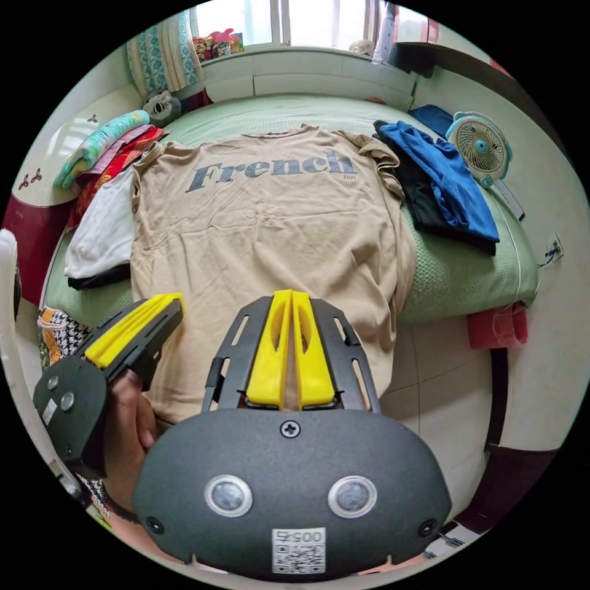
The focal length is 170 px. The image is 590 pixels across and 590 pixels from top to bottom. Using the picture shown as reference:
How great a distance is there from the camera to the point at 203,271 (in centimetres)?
22.7

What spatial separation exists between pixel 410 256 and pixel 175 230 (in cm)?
40.0

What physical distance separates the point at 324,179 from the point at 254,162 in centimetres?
16.7

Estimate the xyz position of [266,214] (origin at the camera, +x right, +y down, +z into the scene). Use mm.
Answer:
(-49, -133, 254)

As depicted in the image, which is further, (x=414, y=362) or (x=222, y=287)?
(x=414, y=362)

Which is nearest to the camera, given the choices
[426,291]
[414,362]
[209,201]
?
[426,291]

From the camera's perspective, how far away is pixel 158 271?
23.2cm

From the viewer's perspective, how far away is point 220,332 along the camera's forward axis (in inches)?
7.80

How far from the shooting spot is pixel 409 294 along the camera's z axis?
233 mm

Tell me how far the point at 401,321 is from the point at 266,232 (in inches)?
10.29

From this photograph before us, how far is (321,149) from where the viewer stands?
0.32 meters

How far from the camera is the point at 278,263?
22.3cm

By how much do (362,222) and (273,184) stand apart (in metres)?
0.18

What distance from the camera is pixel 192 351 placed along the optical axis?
189 millimetres

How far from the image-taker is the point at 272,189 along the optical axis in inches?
10.93

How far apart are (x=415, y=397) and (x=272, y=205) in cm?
86.6

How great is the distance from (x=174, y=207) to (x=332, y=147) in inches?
15.28

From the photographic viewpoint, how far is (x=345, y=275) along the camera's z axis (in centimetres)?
22.0

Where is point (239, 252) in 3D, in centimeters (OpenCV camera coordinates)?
(-8.3, -6.4, 23.2)

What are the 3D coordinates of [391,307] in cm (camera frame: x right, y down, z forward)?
(13.5, 1.4, 22.4)

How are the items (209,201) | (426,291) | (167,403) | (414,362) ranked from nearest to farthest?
(167,403) < (426,291) < (209,201) < (414,362)

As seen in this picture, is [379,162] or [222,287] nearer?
[222,287]
